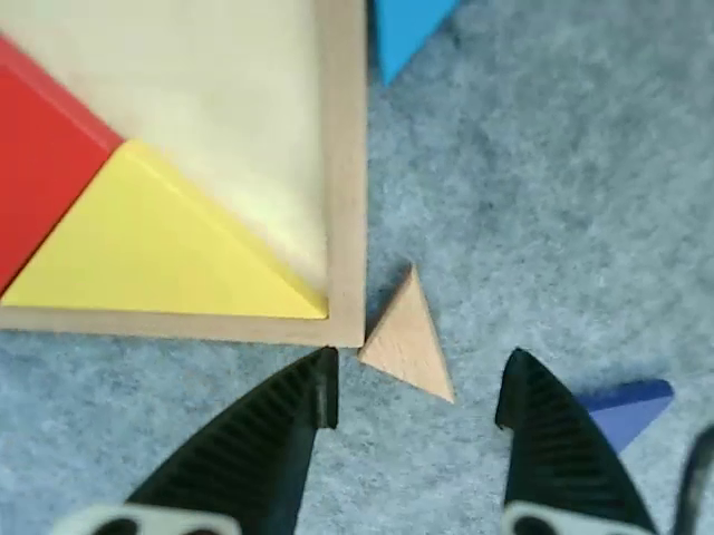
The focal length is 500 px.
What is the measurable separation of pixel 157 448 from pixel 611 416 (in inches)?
6.26

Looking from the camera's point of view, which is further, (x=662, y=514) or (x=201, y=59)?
(x=662, y=514)

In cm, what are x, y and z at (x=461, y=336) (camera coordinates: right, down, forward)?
(2.8, 2.1, 15.8)

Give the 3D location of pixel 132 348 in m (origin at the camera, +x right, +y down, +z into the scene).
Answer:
(-0.078, 0.026, 0.166)

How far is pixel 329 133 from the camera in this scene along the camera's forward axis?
131mm

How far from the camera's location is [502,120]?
0.128m

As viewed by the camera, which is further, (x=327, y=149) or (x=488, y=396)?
(x=488, y=396)

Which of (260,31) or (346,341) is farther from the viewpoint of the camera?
(346,341)

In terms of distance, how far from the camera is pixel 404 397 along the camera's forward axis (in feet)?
0.557

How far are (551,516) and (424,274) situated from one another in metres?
0.082

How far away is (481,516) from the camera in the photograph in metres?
0.194

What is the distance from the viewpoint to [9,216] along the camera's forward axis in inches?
5.34

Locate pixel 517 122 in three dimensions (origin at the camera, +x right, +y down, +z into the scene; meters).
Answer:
(0.037, -0.037, 0.128)

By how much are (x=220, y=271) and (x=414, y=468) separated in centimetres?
10.2

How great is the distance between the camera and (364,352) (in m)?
0.158

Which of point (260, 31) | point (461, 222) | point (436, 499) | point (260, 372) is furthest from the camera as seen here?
point (436, 499)

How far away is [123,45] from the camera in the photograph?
0.405ft

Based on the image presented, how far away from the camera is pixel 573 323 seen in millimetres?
154

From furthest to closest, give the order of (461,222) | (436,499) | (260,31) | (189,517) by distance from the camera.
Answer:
(436,499) > (461,222) > (260,31) > (189,517)

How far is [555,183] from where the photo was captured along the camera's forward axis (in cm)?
13.5

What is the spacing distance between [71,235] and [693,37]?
0.542 ft

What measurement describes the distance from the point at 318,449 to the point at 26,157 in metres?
0.128

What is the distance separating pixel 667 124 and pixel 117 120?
0.141 metres
